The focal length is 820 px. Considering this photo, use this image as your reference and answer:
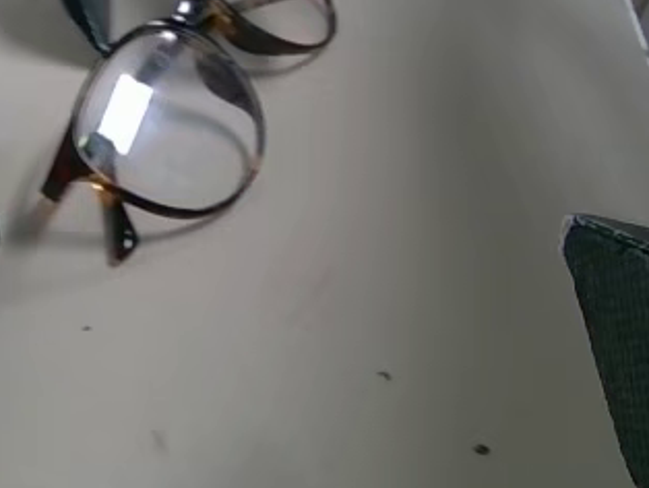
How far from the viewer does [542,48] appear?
0.815ft

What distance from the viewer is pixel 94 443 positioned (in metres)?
0.157

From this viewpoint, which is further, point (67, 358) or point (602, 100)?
point (602, 100)

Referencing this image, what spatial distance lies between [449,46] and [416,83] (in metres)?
0.021

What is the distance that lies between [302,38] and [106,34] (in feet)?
0.193

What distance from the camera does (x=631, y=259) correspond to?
92mm

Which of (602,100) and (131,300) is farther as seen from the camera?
(602,100)

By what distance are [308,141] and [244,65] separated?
0.116 ft

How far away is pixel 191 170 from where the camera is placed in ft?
0.670

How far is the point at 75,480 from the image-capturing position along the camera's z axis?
15.2cm

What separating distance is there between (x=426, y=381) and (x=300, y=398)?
26mm

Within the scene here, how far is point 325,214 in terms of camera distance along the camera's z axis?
0.654ft

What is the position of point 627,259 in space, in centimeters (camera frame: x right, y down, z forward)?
(3.2, 0.1, 9.3)

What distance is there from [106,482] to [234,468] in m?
0.024

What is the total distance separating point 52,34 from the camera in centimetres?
23.6

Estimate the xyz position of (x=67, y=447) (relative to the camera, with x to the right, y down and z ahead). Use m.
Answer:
(-0.050, 0.040, 0.156)

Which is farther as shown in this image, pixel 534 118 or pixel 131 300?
pixel 534 118

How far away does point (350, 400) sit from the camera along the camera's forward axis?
169 mm

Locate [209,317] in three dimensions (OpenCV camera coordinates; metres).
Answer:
(-0.025, 0.016, 0.178)

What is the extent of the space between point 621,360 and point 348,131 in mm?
133

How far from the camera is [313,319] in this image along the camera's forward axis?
18.0cm
